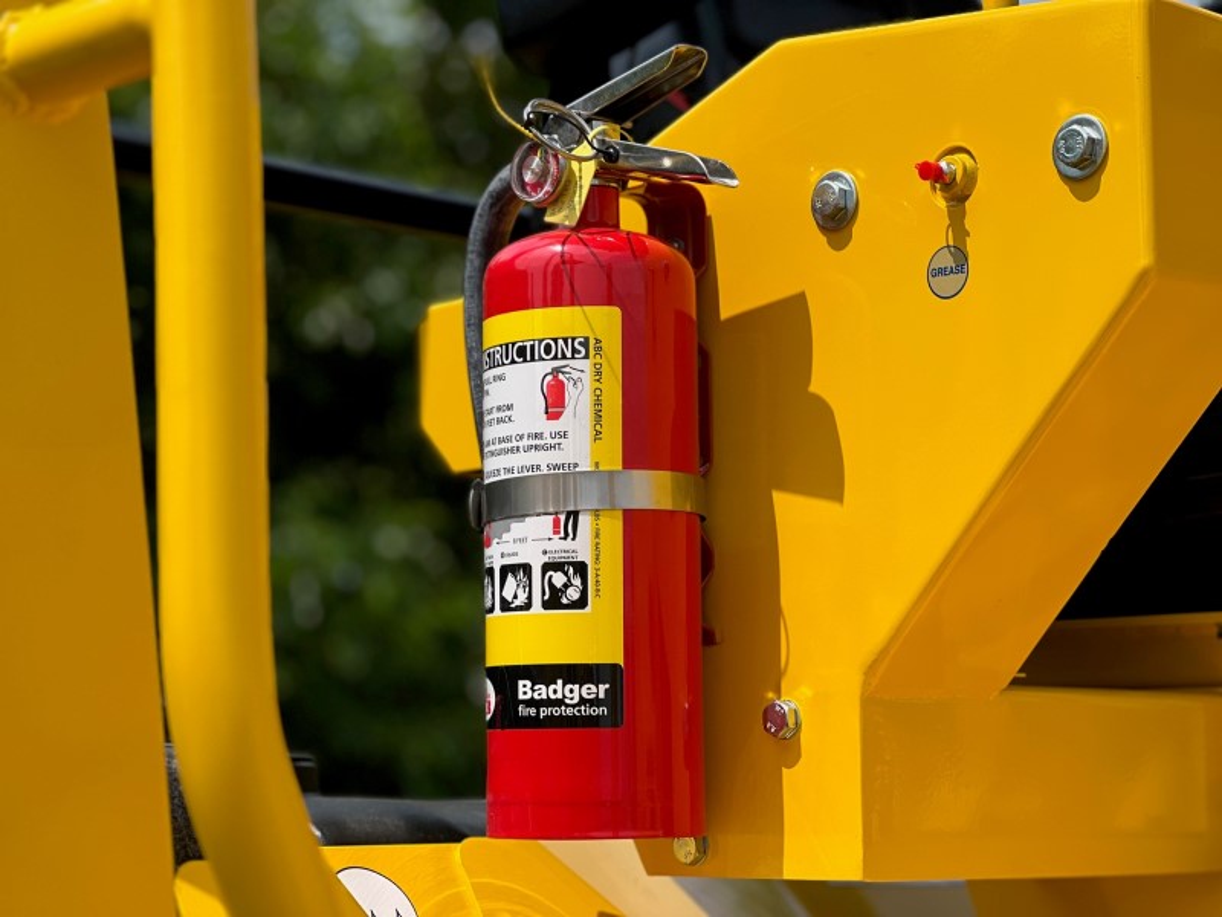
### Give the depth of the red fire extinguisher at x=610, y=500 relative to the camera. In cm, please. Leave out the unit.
151.5

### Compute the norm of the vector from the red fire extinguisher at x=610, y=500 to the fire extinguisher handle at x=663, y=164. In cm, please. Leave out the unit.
17.7

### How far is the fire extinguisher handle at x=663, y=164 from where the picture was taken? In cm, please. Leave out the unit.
156.1

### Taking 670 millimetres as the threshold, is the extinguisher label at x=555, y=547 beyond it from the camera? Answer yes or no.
yes

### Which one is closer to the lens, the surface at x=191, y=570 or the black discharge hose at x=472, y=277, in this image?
surface at x=191, y=570

